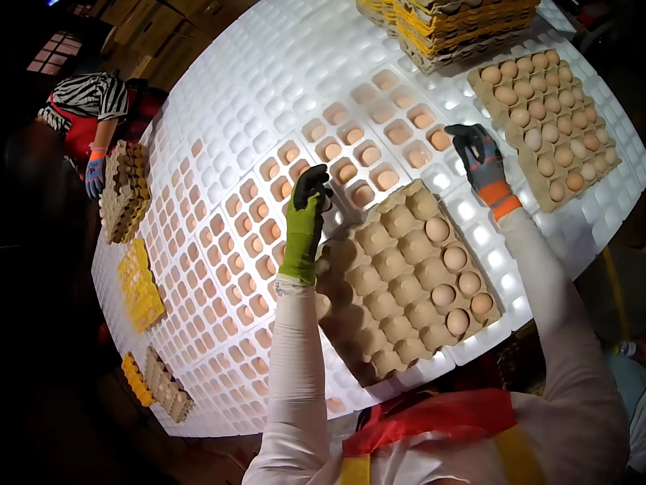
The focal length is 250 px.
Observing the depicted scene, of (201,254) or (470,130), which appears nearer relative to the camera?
(470,130)

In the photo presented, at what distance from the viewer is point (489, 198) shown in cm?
30.9

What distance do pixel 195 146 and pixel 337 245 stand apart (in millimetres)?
534

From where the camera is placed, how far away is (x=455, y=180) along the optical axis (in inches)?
14.90

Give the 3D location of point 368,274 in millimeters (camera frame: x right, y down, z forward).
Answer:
(80, 56, 429)

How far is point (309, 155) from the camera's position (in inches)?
18.77

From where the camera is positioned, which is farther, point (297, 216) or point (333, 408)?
point (333, 408)

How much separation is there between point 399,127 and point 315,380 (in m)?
0.48

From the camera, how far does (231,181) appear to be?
0.56m

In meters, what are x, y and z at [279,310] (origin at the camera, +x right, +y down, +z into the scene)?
(-0.062, 0.095, 0.338)

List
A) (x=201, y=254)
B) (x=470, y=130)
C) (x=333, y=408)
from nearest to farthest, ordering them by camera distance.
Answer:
(x=470, y=130)
(x=333, y=408)
(x=201, y=254)

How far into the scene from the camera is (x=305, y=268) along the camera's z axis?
34.7cm

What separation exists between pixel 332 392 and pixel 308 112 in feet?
2.04

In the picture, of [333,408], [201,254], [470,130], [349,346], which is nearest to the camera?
[470,130]

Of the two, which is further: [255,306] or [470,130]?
[255,306]

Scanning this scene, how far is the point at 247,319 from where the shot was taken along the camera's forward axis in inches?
22.64

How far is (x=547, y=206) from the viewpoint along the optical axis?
301 mm

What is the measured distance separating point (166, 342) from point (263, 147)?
78.5 cm

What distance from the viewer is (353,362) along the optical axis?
422mm

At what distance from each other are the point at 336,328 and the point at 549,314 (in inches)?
14.13

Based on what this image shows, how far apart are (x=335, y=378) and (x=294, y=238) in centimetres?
34.7

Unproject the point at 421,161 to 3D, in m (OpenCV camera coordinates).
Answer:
(0.188, -0.157, 0.433)

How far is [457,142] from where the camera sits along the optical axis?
12.70 inches
